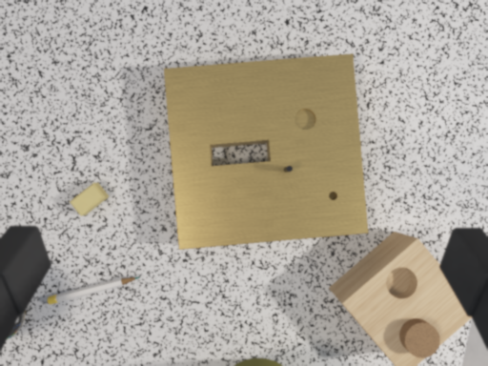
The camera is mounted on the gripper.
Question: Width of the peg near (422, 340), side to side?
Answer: About 28mm.

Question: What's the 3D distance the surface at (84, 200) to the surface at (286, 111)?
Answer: About 195mm.

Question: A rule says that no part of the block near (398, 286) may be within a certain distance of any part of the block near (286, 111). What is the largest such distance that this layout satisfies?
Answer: About 24mm.

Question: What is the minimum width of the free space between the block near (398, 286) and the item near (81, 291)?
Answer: About 175mm.

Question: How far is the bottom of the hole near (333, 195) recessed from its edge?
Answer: About 11mm.

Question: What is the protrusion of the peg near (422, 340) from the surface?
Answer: About 11mm.

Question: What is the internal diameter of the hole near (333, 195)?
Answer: About 7mm.

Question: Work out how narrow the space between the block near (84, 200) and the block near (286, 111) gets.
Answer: About 64mm.

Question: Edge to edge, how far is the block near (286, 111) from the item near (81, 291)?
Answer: About 49mm.

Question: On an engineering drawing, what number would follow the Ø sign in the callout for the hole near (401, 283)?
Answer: About 26mm.

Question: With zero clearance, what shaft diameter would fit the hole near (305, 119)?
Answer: About 18mm.

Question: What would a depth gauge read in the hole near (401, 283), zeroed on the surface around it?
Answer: About 13mm.

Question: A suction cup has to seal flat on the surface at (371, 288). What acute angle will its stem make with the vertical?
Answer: About 0°.

